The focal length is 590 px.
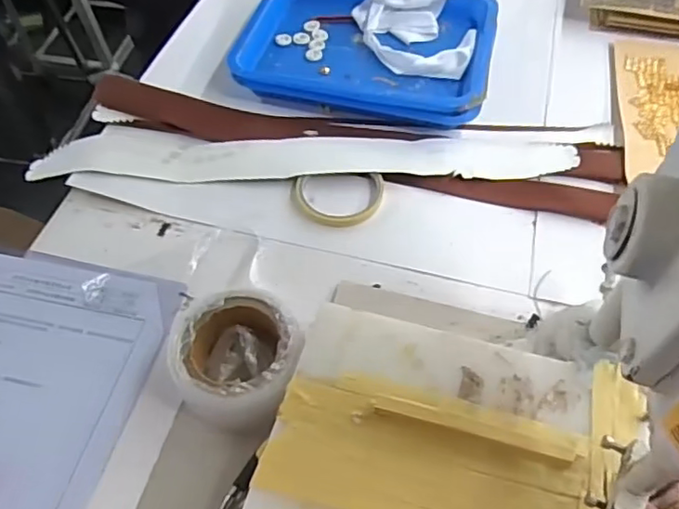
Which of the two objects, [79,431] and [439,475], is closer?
[439,475]

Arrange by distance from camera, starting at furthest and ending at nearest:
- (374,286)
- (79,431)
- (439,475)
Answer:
(374,286) → (79,431) → (439,475)

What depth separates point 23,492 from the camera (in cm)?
43.0

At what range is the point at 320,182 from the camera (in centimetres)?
60.1

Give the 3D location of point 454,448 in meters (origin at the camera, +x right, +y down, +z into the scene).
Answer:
(0.075, 0.126, 0.385)

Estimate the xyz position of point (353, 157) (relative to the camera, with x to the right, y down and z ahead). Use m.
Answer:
(0.014, -0.101, 0.616)

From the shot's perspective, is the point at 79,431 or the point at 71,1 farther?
the point at 71,1

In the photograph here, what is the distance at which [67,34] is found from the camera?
1.549 m

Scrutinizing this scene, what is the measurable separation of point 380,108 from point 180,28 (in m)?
0.286

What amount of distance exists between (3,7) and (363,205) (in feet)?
4.637

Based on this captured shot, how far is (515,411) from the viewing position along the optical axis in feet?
1.329

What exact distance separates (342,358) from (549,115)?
15.72 inches

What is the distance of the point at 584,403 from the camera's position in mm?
404

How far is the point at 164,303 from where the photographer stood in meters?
0.521

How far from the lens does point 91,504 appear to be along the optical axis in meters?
0.426

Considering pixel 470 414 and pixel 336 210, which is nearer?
pixel 470 414

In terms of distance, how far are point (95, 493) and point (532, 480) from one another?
307 mm

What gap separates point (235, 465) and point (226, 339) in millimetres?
99

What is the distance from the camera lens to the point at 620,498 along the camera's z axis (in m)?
0.324

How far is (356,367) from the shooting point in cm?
42.1

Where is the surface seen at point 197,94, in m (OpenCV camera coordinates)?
(-0.159, -0.179, 0.660)

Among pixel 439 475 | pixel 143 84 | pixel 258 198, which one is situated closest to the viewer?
pixel 439 475

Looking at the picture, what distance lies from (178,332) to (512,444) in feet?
0.833
